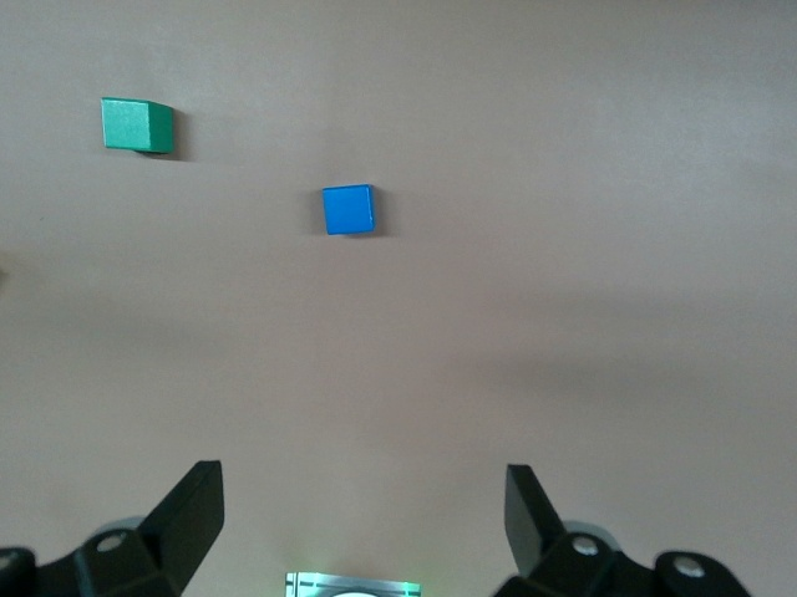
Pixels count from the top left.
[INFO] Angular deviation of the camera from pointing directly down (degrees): 14
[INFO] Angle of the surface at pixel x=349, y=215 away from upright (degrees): 88
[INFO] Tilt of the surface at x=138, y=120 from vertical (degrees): 88
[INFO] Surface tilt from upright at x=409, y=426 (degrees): 90
